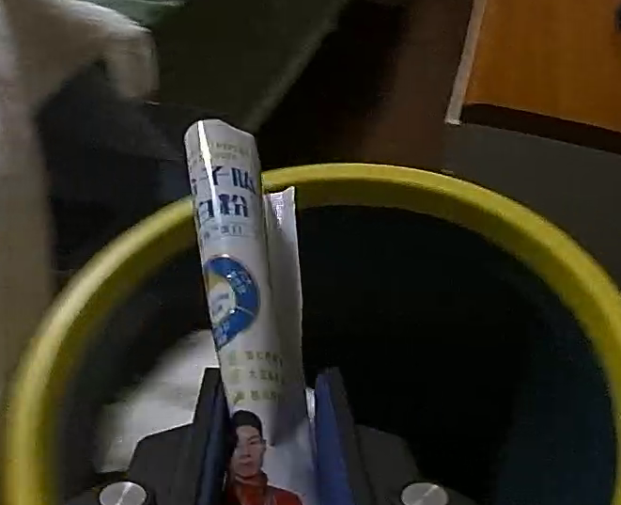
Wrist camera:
- How far into the scene is the point at 587,232, counting from the camera? Tell me briefly.
- It's 53.9 centimeters away.
- I need the actual distance from the point at 595,474 to the point at 587,232, not the on-screen one. Tell me briefly.
- Roughly 40.8 centimeters.
- Between the point at 255,56 and the point at 338,420, which is at greater depth? Tell me briefly.
- The point at 255,56 is the farther one.
- Say how far the point at 22,19 is from the point at 255,56. Tell me briefly.
- ~75.0 centimeters
- The point at 595,474 vs the point at 250,496: is the first one nearer the camera? (Y/N)
- N
